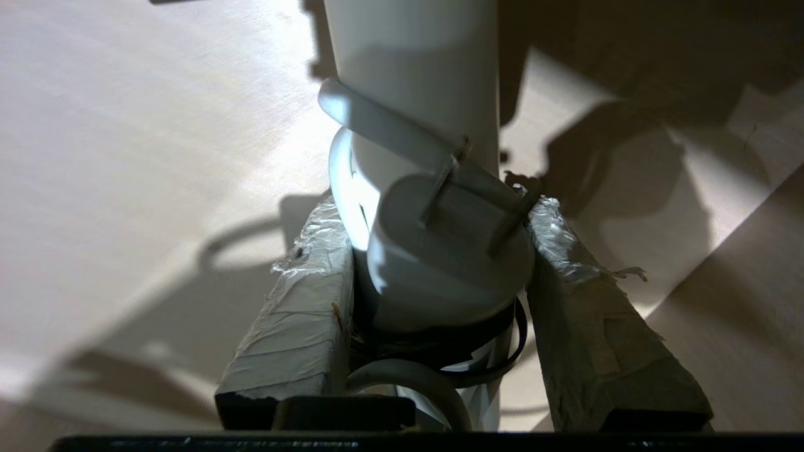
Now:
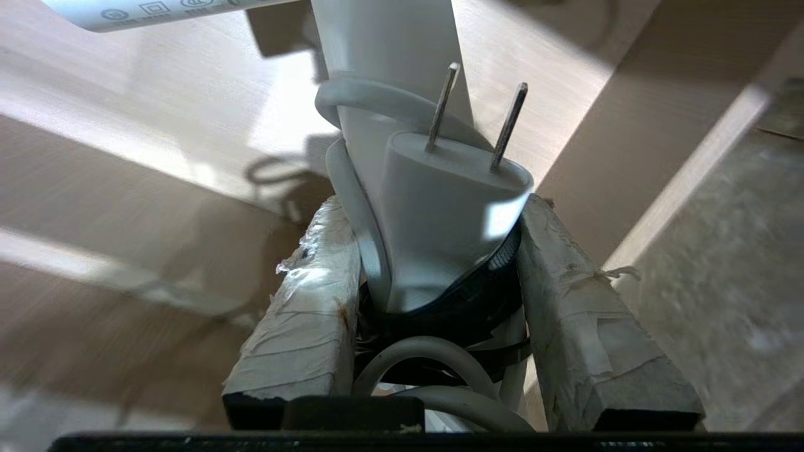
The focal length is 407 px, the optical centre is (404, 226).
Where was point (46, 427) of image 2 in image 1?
out of view
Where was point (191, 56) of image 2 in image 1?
out of view
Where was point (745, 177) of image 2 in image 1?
out of view
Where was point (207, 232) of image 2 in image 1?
out of view
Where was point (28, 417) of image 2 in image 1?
out of view
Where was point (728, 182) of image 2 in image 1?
out of view
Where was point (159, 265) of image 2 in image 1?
out of view
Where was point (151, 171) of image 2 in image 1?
out of view
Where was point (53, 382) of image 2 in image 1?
out of view
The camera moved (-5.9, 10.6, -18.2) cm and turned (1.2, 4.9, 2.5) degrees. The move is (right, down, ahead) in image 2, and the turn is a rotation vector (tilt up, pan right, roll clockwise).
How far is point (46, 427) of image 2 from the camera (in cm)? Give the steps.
Same point in image 1: out of view, so can't triangulate
Depth by eye ≈ 16.8 cm
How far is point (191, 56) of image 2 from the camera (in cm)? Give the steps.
Same point in image 1: out of view, so can't triangulate
Depth by eye ≈ 29.3 cm
